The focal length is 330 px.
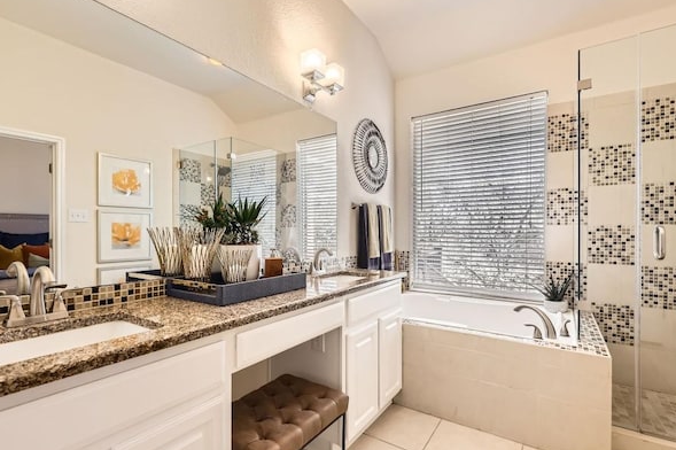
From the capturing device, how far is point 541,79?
271 cm

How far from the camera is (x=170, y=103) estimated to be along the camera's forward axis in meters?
1.39

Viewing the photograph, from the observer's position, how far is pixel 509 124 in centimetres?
283

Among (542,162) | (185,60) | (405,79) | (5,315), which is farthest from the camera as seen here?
(405,79)

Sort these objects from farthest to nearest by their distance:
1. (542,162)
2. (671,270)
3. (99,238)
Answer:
(542,162) → (671,270) → (99,238)

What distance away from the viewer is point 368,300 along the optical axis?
6.09ft

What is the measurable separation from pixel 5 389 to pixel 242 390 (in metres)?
1.30

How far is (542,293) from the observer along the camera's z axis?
2.67m

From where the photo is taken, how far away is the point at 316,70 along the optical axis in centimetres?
210

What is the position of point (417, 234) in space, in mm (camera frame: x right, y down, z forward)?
(760, 95, 3246)

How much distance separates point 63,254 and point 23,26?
70 centimetres

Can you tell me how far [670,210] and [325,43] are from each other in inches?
99.0

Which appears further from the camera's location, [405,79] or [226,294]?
[405,79]

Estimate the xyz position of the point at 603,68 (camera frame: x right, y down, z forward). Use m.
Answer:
(1.84, -1.09, 2.38)

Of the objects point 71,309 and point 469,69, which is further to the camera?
point 469,69

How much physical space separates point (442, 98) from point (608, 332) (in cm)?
227

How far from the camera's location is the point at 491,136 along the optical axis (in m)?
2.91

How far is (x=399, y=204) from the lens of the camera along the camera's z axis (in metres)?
3.32

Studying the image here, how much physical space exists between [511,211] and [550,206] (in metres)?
0.27

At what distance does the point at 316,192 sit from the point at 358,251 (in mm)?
682

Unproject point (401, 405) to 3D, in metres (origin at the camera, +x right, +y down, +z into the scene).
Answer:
(0.43, 1.23, 2.28)

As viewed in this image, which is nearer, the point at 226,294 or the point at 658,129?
the point at 226,294

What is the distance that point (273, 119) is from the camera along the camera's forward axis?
195cm
